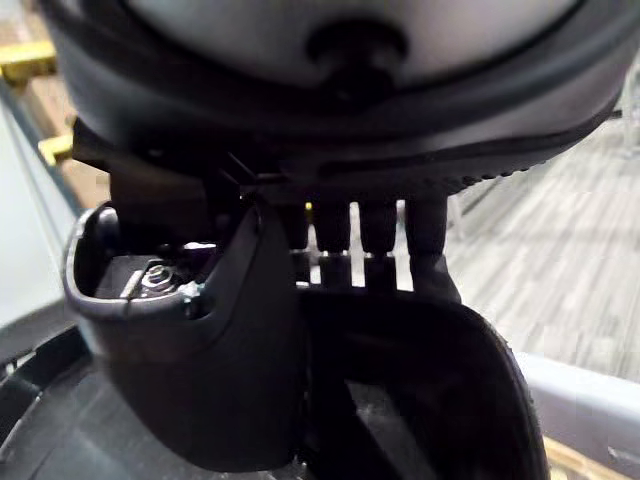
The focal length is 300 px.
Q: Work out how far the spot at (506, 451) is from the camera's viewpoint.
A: approx. 7.5 centimetres
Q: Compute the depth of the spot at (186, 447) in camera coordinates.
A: approx. 6.2 centimetres
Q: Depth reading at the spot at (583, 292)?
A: approx. 79.1 centimetres
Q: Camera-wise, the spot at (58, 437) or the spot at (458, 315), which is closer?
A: the spot at (458, 315)
